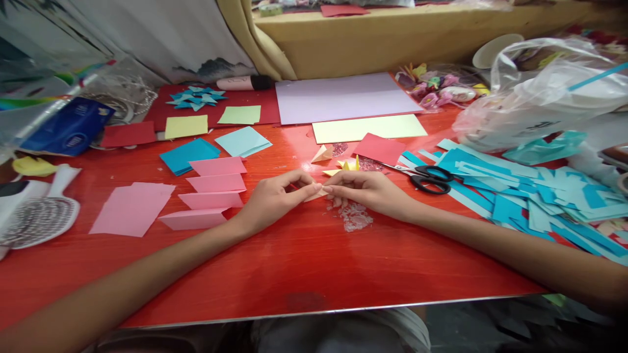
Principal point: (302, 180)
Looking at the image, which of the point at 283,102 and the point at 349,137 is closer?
the point at 349,137

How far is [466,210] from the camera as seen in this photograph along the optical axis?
0.213 metres

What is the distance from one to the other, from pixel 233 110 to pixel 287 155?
21.0 cm

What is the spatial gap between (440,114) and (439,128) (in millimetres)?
58

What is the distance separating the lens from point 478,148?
0.262 meters

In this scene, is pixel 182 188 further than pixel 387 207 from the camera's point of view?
Yes

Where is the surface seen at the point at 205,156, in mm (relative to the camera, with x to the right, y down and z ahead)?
(-174, -57, 278)

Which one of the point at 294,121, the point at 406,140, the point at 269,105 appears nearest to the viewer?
the point at 406,140

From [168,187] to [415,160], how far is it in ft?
1.350

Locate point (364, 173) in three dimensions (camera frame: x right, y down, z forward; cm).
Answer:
(7.2, -1.1, 18.0)

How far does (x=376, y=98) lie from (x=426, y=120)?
0.437 feet

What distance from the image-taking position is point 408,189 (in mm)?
234

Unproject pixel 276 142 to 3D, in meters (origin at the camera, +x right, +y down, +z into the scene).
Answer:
(-0.050, -0.095, 0.295)

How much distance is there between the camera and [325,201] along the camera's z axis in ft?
0.736

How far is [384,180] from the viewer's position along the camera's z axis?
17.6 cm

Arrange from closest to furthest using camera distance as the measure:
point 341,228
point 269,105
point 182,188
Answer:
point 341,228
point 182,188
point 269,105

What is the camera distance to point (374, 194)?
17.3 centimetres

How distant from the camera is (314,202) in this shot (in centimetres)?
22.5

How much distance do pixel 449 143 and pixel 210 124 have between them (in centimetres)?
46.0

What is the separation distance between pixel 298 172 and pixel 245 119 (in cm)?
24.2

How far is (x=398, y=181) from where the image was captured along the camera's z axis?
0.243 metres

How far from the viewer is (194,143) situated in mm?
299

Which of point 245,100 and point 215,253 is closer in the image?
point 215,253
